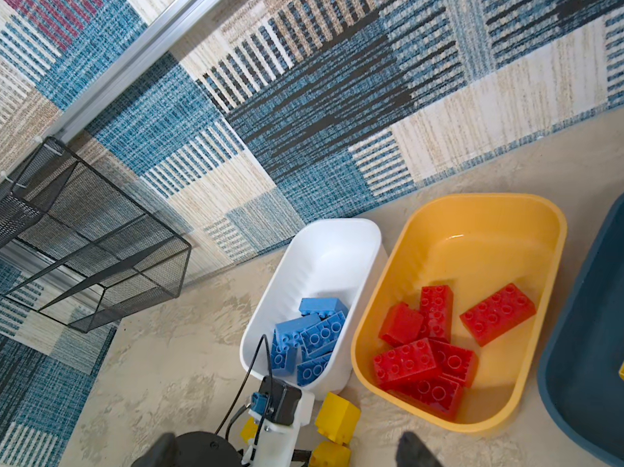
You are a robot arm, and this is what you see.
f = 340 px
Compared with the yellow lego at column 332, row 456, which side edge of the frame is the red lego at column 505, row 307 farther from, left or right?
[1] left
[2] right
[1]

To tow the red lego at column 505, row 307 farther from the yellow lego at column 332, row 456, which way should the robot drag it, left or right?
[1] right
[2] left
[1]

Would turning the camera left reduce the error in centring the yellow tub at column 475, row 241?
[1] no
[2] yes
[1]

